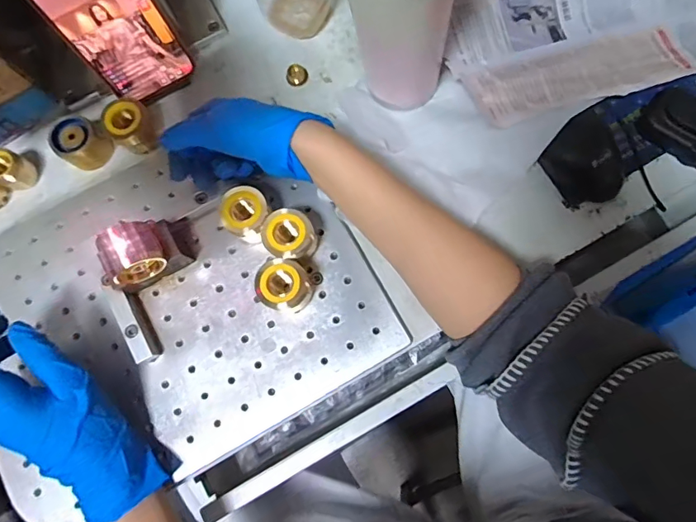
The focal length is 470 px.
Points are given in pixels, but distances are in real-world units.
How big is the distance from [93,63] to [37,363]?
246 mm

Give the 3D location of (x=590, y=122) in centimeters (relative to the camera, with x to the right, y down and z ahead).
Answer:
(20.7, -11.8, 37.8)

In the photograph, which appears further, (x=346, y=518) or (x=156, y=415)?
(x=346, y=518)

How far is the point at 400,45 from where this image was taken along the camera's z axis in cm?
36.3

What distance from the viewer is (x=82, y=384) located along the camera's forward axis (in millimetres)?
356

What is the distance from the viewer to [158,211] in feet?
1.45

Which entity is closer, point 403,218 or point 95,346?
point 403,218

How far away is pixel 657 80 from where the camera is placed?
15.65 inches

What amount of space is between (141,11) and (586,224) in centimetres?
41.8

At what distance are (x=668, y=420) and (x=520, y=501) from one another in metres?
0.32

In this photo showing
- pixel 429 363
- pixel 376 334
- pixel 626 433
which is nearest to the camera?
pixel 626 433

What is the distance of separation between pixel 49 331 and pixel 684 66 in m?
0.61

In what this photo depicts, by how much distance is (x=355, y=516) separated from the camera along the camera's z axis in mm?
523

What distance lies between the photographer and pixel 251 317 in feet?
1.34

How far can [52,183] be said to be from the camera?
1.533 ft

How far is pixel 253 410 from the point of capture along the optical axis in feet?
1.30

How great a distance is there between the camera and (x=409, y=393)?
0.42m

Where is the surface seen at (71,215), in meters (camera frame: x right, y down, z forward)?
(-0.248, -0.042, 0.450)

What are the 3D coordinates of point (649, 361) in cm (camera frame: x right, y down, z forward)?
(19.0, 6.3, 27.7)

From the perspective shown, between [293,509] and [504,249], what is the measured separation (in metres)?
0.35

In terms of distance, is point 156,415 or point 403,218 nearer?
point 403,218

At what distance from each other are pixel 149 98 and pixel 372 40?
0.767 ft

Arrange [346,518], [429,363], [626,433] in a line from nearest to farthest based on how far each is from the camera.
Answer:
[626,433] < [429,363] < [346,518]
